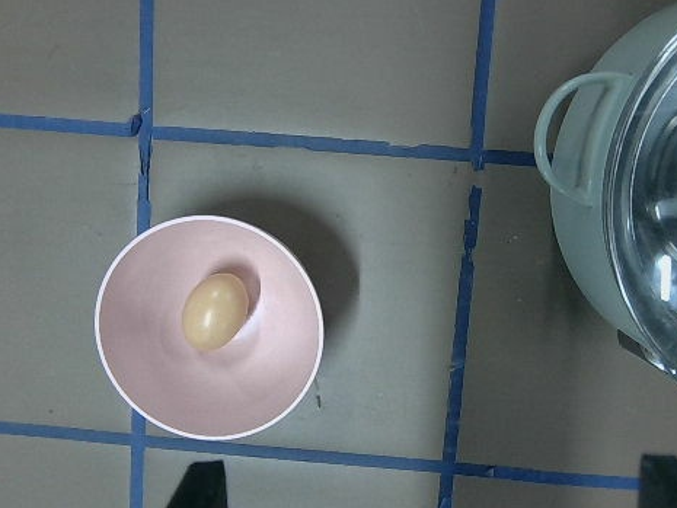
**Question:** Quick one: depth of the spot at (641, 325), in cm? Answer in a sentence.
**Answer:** The camera is separated from the spot at (641, 325) by 35.4 centimeters.

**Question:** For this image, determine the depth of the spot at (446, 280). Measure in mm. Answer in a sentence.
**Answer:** The estimated depth of the spot at (446, 280) from the camera is 493 millimeters.

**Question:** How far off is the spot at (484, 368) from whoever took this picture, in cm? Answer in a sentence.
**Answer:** Looking through the camera, the spot at (484, 368) is about 50.2 centimeters away.

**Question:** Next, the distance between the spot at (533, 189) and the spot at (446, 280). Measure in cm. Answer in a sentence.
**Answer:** From the spot at (533, 189) to the spot at (446, 280) it is 9.0 centimeters.

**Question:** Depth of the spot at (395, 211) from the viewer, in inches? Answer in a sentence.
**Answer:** From the viewpoint of this photo, the spot at (395, 211) is 19.2 inches away.

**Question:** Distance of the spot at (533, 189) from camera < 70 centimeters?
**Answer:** Yes

